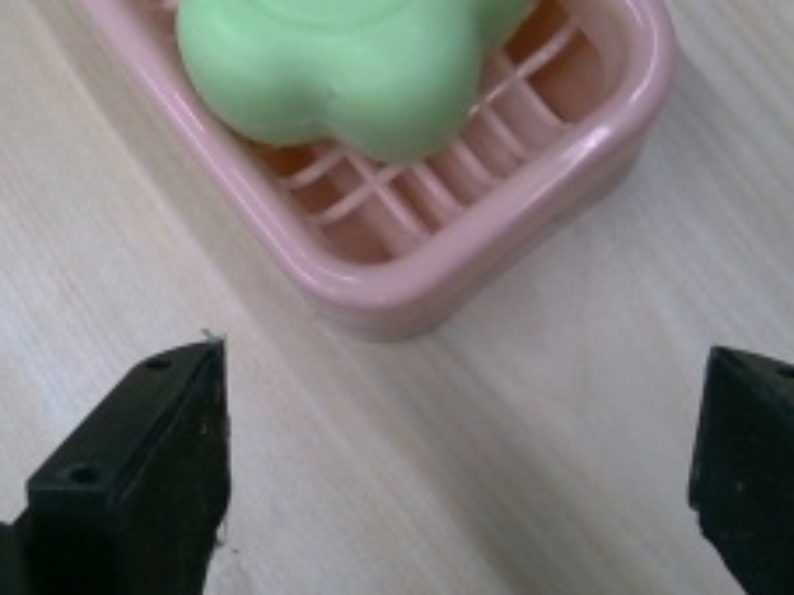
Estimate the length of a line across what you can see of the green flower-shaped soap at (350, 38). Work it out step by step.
Actual span ≈ 5.6 cm
Endpoints: (180, 38), (505, 38)
Apparent span = 505 - 180 = 325 px
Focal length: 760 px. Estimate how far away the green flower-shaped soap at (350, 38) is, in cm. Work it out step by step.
Depth = focal length × actual span / apparent span = 760 × 5.6 / 325 = 13.1 cm
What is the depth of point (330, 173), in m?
0.156
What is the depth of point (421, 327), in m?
0.159
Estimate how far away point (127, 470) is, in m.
0.069
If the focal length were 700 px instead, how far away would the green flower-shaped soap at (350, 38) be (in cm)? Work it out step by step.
Depth = focal length × actual span / apparent span = 700 × 5.6 / 325 = 12.1 cm
